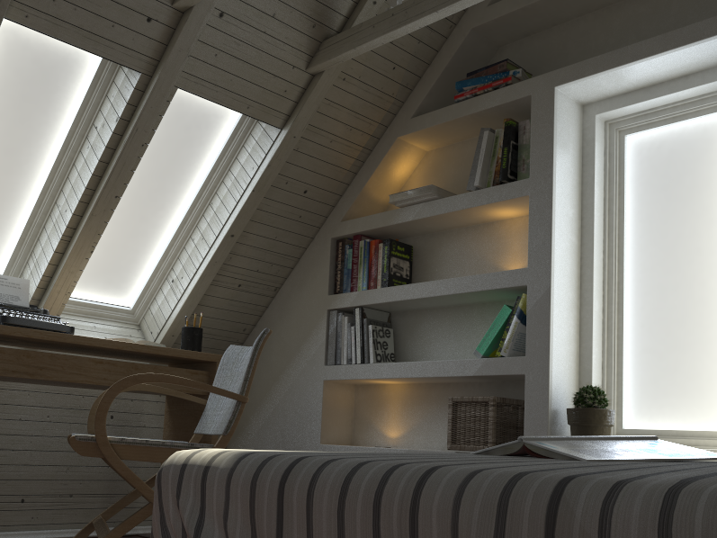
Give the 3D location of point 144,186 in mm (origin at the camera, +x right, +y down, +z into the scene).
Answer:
(-917, -350, 3404)

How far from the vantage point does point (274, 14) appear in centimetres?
292

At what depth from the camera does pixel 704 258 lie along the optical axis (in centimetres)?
282

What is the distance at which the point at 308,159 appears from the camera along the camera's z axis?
11.2 feet

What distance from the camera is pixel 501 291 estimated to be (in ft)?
9.80

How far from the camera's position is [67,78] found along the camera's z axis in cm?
295

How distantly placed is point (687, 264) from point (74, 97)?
2319 mm

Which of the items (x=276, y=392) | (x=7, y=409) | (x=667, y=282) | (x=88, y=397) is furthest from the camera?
(x=276, y=392)

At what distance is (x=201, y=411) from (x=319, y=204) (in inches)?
41.9

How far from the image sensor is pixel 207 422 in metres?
2.57

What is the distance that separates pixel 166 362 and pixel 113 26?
4.61 ft

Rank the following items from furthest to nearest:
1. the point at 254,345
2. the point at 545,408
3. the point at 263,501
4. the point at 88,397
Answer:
1. the point at 88,397
2. the point at 545,408
3. the point at 254,345
4. the point at 263,501

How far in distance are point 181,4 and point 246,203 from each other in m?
0.89

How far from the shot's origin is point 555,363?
2768 mm

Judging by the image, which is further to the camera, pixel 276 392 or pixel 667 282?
pixel 276 392

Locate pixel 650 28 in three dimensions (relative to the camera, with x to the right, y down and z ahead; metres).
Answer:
(1.04, -0.85, 2.97)

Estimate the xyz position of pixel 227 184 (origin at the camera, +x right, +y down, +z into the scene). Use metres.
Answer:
(-0.57, -0.36, 3.45)

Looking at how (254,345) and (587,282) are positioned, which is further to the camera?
(587,282)

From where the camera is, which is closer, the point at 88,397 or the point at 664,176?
the point at 664,176

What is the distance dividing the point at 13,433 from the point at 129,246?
37.6 inches

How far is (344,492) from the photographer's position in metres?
0.76

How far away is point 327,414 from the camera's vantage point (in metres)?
3.50

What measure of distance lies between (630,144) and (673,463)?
246 centimetres
